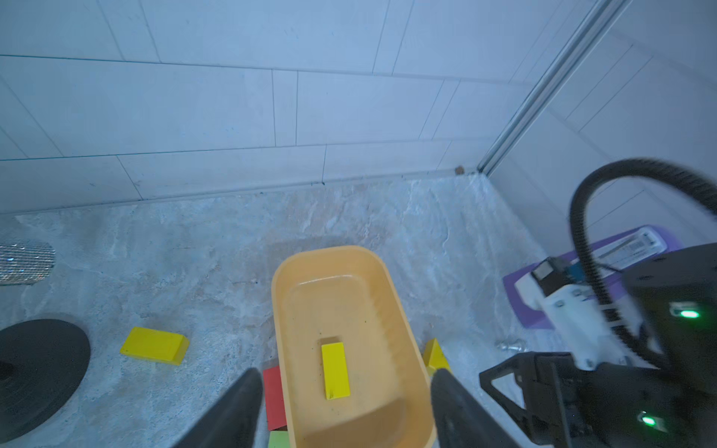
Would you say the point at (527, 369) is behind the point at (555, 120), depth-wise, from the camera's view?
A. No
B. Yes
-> A.
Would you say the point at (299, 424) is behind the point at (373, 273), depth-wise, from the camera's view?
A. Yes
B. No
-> B.
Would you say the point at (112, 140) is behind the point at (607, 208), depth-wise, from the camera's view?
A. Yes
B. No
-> B.
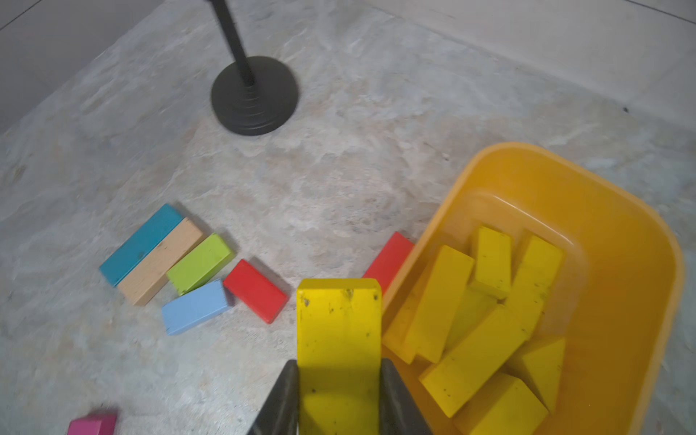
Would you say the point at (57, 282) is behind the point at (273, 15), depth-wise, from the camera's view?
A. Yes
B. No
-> B.
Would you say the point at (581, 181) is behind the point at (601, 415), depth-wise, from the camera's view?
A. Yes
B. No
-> A.
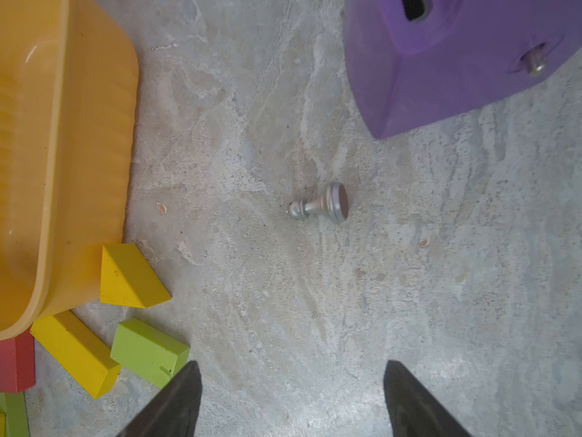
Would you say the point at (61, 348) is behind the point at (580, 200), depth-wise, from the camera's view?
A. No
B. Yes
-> B.
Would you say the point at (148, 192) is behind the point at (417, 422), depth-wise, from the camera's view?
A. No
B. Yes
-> B.
